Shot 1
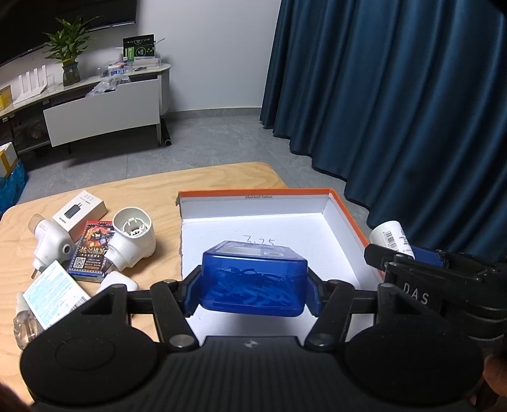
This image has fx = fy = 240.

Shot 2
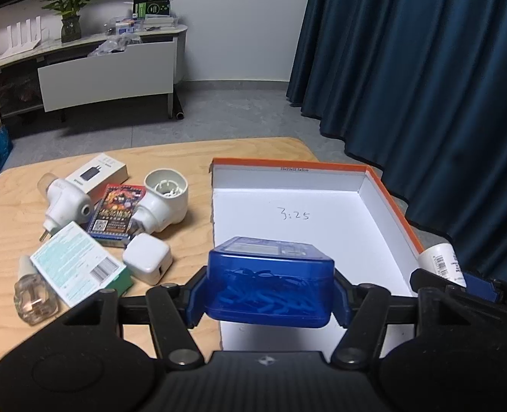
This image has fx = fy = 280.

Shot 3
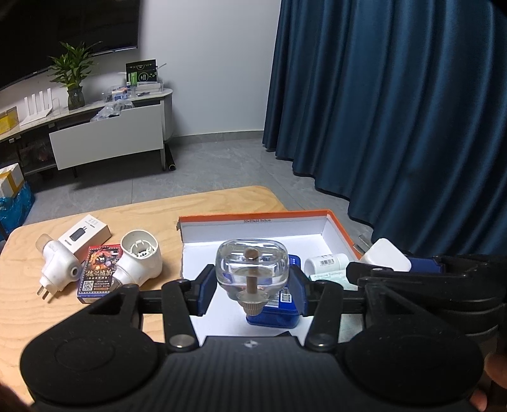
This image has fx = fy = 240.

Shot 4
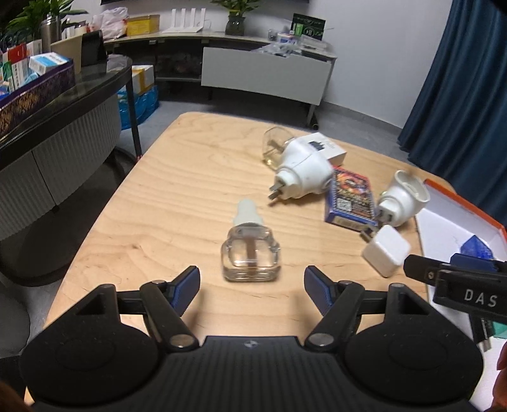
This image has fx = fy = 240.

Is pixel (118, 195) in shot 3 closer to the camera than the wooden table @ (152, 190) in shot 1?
No
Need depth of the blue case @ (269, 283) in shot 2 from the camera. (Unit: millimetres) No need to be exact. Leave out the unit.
115
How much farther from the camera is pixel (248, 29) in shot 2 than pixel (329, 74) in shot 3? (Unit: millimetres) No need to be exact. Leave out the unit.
396
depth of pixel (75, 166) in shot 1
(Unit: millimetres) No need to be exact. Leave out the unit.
1006
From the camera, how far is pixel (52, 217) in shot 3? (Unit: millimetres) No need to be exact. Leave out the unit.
861
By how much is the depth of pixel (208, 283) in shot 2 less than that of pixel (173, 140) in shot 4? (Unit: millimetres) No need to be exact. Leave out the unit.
197
